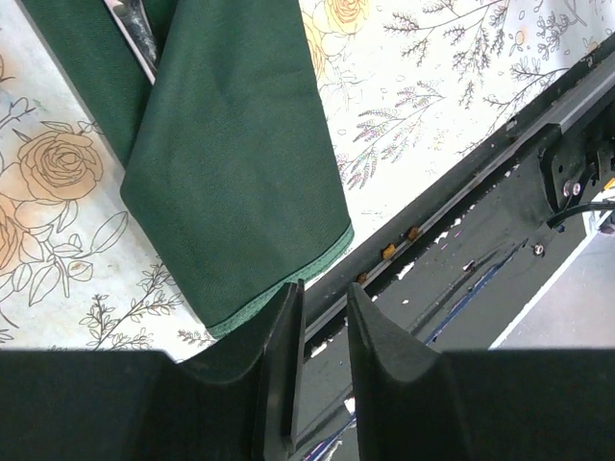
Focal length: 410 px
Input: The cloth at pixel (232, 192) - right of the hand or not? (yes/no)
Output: No
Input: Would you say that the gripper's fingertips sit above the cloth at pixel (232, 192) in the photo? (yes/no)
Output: No
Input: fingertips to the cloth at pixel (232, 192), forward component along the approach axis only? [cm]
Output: 4.0
